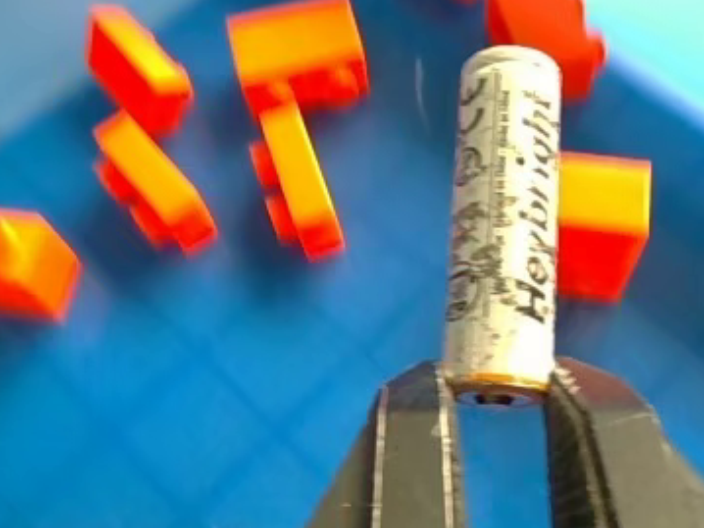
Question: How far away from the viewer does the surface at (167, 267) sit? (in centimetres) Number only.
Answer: 19.5

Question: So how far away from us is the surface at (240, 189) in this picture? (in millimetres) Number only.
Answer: 202

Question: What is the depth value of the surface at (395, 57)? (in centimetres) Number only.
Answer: 21.5

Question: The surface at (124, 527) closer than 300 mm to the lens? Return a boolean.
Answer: true

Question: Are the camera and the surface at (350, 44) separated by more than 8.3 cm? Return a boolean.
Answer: true

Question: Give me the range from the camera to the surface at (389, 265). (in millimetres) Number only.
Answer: 188

